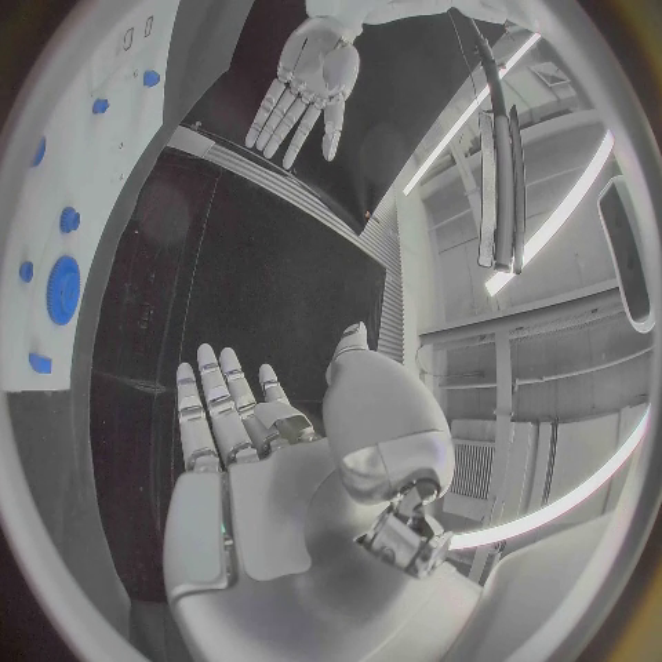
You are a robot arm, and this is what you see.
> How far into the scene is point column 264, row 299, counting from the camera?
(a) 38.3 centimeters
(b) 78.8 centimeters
(b) 78.8 centimeters
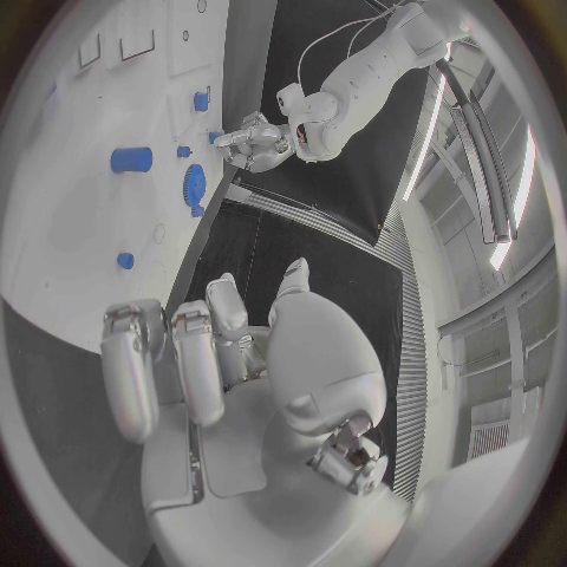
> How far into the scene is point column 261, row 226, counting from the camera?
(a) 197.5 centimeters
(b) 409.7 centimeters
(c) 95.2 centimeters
(c) 95.2 centimeters
